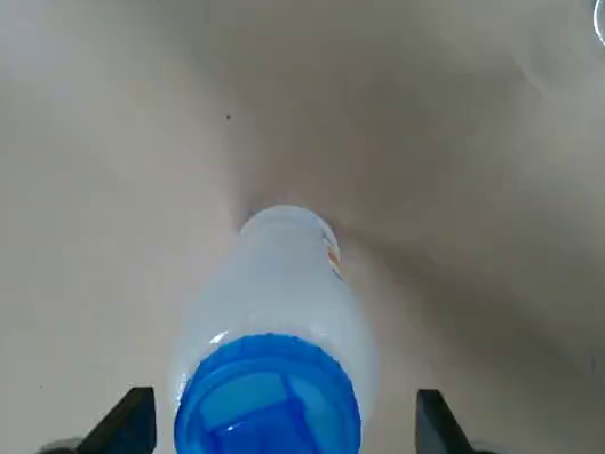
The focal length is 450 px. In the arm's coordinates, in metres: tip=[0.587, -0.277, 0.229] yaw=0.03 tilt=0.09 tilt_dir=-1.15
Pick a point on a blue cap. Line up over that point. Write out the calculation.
Blue cap: at (267, 419)
Spot straight below the gripper: (288, 396)
Error right in the picture ≈ -0.006 m
Error up in the picture ≈ 0.005 m (measured parallel to the ground, though from here the point appears below the landing spot)
Picture right, in the arm's axes = (cos(yaw), sin(yaw)) = (cos(0.03), sin(0.03)) = (1.000, 0.030)
Picture up, in the arm's axes = (-sin(yaw), cos(yaw)) = (-0.030, 1.000)
Move = error right × picture right + error up × picture up = -0.006 × (1.000, 0.030) + 0.005 × (-0.030, 1.000) = (-0.006, 0.005) m
Goal = tip + move = (0.587, -0.277) + (-0.006, 0.005) = (0.581, -0.272) m
Length of the move = √((-0.006)² + 0.005²) = 0.008 m
Lined up to begin with (within 0.02 m)? 0.008 < 0.02, so yes
